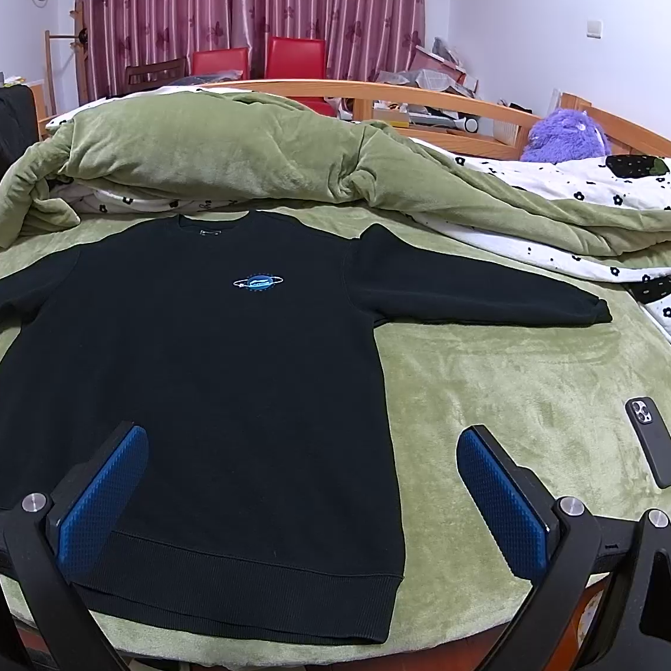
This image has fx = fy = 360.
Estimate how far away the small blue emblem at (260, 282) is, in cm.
54.8
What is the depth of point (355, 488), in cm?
29.6
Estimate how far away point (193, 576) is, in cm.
23.1
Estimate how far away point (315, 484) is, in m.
0.30
